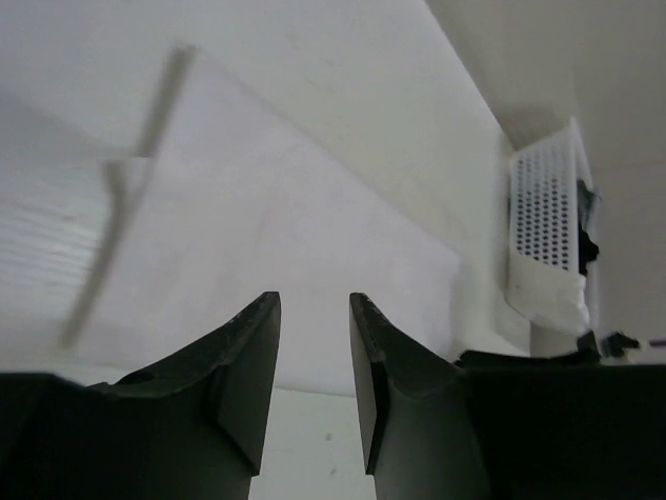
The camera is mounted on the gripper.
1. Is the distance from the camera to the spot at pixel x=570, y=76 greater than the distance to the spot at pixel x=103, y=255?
Yes
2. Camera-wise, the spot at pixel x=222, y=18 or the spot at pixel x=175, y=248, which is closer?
The spot at pixel x=175, y=248
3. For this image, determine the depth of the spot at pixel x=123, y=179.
20.0 centimetres
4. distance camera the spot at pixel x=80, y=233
18.3 centimetres
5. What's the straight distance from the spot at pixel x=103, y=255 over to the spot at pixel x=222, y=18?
16.5 centimetres
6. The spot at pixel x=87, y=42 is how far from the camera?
19.2 centimetres
